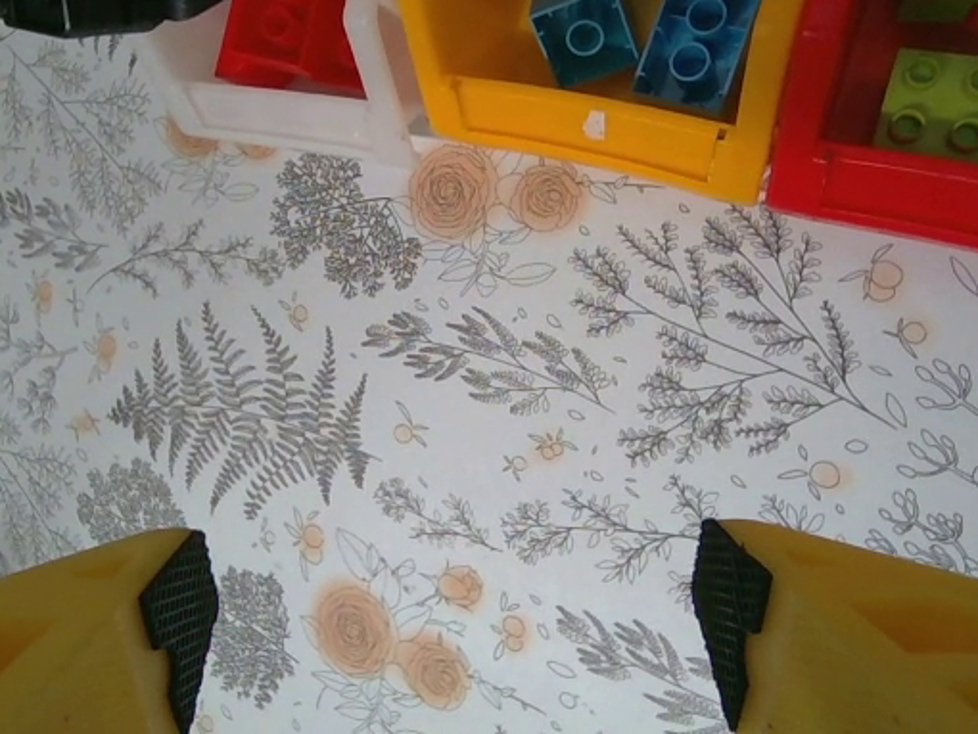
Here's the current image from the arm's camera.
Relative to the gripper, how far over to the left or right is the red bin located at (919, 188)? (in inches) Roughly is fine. 5 to the right
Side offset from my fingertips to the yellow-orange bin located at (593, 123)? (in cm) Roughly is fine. 5 to the right
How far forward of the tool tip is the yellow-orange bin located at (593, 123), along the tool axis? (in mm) 175
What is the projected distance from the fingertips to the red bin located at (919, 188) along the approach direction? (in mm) 125
